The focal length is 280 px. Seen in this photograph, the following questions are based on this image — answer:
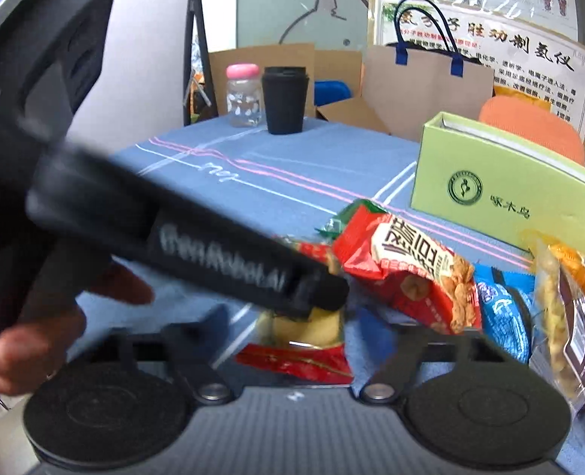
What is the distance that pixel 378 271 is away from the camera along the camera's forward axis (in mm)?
140

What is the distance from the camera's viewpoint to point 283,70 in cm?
41.6

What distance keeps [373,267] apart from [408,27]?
3.688 ft

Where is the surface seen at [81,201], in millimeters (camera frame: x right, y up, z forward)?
(-42, 7, 43)

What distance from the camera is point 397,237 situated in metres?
0.15

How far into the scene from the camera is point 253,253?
67 millimetres

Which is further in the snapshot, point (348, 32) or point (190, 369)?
point (348, 32)

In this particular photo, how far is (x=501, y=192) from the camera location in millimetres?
205

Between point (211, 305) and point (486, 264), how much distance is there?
8.73 inches

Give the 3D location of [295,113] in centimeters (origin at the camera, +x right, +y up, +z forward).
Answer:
(0.4, 22.0, 46.3)

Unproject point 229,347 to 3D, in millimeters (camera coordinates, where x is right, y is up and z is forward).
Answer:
(-36, -62, 146)

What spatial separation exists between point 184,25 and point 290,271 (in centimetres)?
87.3

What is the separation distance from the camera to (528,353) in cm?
10.2

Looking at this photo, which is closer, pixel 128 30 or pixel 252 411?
pixel 252 411

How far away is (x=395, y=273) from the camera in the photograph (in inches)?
5.40

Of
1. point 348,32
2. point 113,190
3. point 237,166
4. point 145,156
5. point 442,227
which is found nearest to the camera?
point 113,190

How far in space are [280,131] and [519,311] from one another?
0.46 m

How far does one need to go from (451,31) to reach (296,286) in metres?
1.16

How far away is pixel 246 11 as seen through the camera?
1.19 meters

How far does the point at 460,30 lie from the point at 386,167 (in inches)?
34.90

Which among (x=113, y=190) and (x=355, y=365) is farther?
(x=355, y=365)

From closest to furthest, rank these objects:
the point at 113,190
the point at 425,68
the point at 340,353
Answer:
the point at 113,190
the point at 340,353
the point at 425,68

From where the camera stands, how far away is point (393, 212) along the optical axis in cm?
26.5
